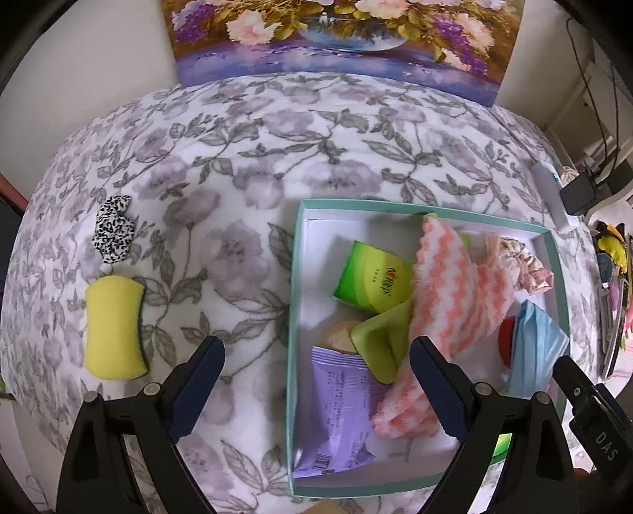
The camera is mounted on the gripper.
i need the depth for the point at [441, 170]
Around 232 millimetres.
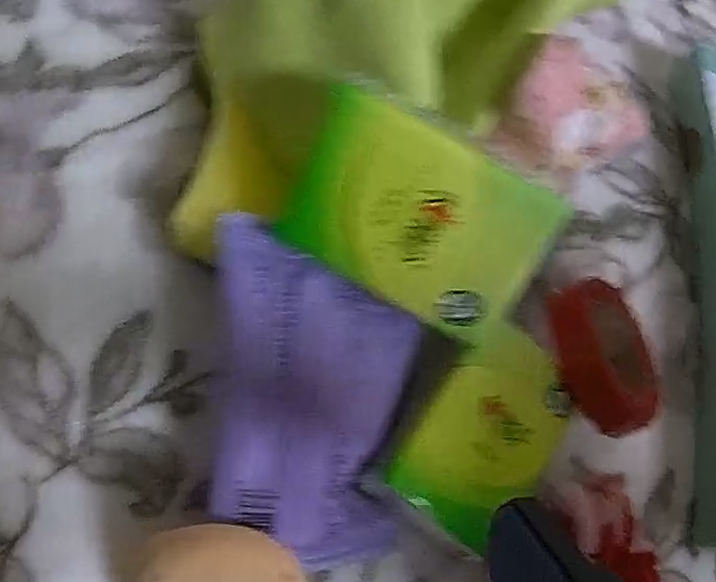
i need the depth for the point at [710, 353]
Around 231 millimetres.
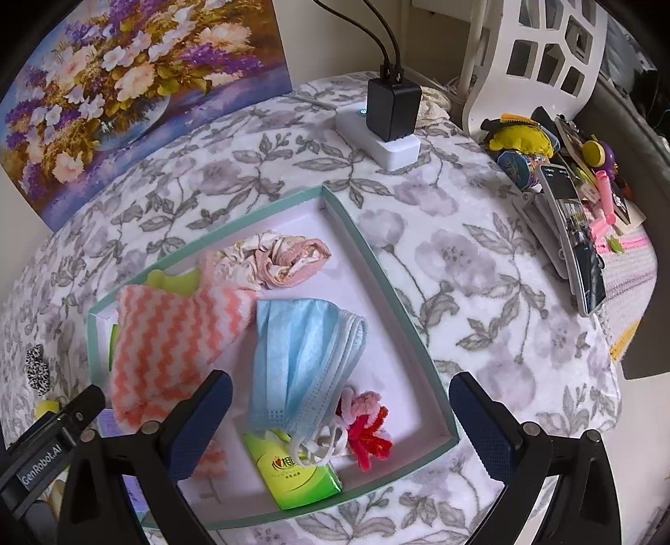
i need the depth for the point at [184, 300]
Around 182 millimetres.
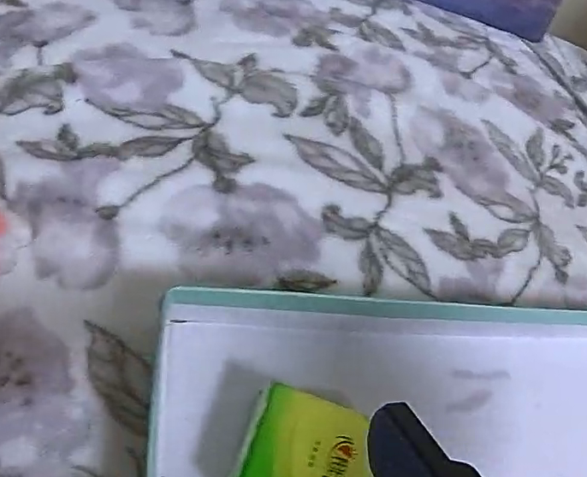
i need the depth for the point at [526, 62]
Around 420 millimetres.
